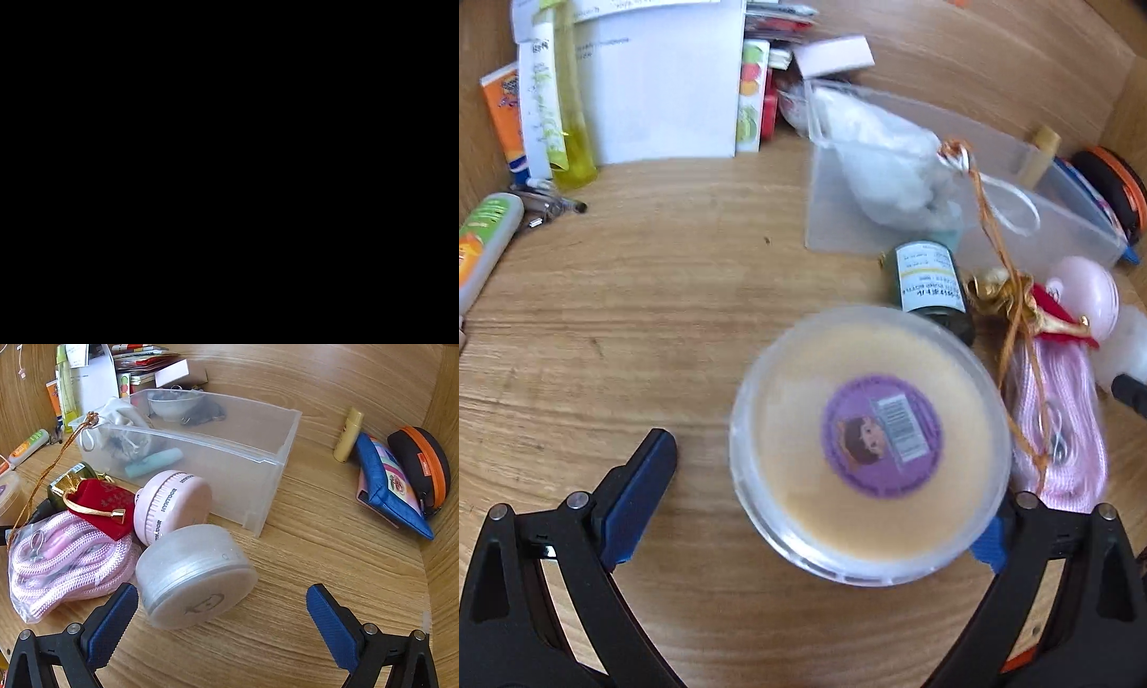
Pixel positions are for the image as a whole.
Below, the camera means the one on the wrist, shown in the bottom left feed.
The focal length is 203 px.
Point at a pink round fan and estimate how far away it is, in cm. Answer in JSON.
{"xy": [172, 505], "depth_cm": 11.5}
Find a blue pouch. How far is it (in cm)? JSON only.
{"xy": [388, 482], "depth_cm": 17.0}
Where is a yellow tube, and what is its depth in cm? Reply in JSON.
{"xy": [349, 436], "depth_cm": 25.6}
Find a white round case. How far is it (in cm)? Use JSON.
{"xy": [195, 577], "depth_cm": 8.1}
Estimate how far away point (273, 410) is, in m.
0.226
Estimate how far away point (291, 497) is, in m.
0.218
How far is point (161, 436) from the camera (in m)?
0.142
